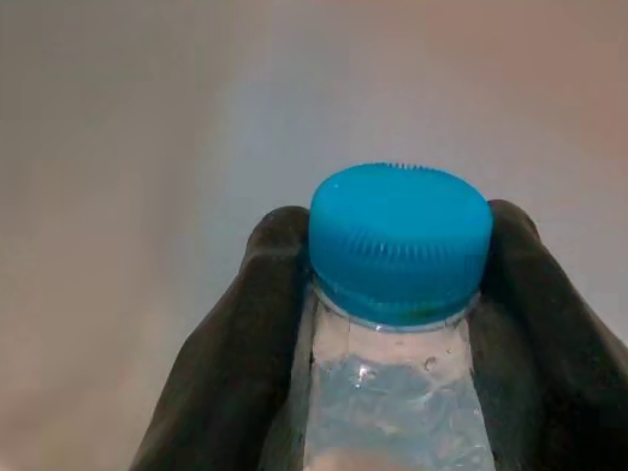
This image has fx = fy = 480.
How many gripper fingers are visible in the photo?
There are two gripper fingers visible.
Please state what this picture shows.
The picture shows a clear plastic bottle with a blue screw cap held between two dark gripper fingers.
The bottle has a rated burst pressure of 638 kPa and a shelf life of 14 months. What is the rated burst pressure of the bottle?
The rated burst pressure of the bottle is 638 kPa.
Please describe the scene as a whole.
A transparent bottle with a ridged blue cap is positioned between two dark gripper fingers that extend from the bottom of the view. The background is a plain, blurred, pale surface with greyish and pinkish tones.
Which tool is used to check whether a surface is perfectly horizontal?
A spirit level
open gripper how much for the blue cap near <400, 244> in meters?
~0.028 m
